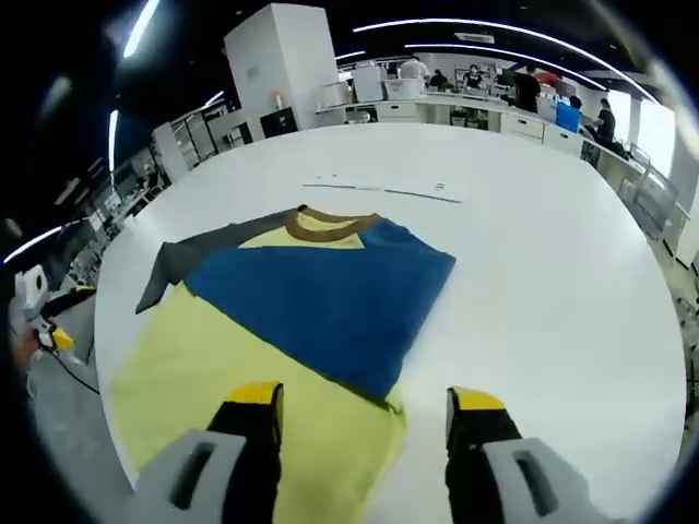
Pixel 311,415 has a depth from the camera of 14.1 centimetres.
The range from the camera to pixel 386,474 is 10.8 centimetres.
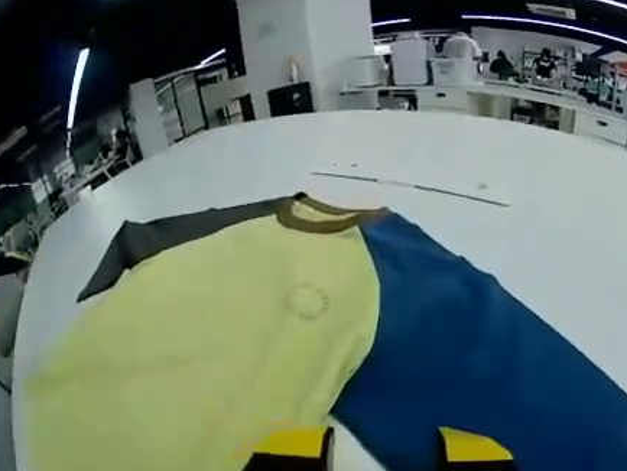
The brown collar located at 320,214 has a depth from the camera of 33.0 centimetres.
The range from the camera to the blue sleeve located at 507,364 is 13.1 centimetres.
